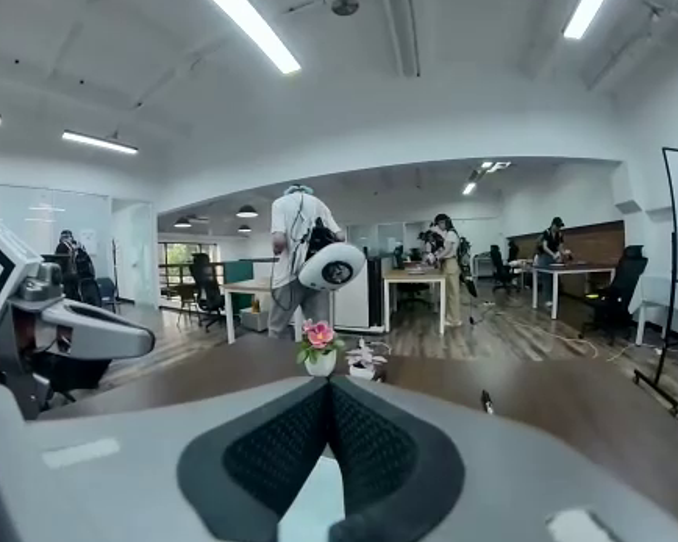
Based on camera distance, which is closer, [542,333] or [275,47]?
[275,47]

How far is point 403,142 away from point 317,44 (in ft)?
5.166

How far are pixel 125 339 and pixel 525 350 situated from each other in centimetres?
282.0

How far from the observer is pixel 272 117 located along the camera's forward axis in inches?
119.88

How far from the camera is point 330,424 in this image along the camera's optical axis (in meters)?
0.098

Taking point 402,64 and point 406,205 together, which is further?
point 406,205

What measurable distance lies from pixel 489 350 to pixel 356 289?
160.9 cm

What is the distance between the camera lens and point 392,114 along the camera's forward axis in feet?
8.380

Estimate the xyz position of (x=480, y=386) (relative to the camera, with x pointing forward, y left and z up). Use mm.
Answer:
(477, -329, -271)

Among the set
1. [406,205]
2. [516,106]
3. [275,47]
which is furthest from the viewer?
[406,205]

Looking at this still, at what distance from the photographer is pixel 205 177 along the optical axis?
3.616 meters

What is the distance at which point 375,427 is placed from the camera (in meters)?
0.074

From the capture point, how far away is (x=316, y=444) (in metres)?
0.092

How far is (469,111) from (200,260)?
13.458ft

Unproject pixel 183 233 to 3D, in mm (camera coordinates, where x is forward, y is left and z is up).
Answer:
(4625, 3463, 816)

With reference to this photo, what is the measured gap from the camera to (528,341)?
7.036 feet

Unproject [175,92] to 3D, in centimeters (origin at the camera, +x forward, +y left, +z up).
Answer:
(251.7, 241.1, 263.0)

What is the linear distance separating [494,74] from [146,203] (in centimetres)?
628.2

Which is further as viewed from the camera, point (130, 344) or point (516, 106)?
point (516, 106)

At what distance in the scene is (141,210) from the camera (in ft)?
13.050

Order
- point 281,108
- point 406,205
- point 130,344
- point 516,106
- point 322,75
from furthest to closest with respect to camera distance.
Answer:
1. point 406,205
2. point 281,108
3. point 322,75
4. point 516,106
5. point 130,344

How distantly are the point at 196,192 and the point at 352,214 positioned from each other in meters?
3.254

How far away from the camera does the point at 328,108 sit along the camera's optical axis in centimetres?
278.7
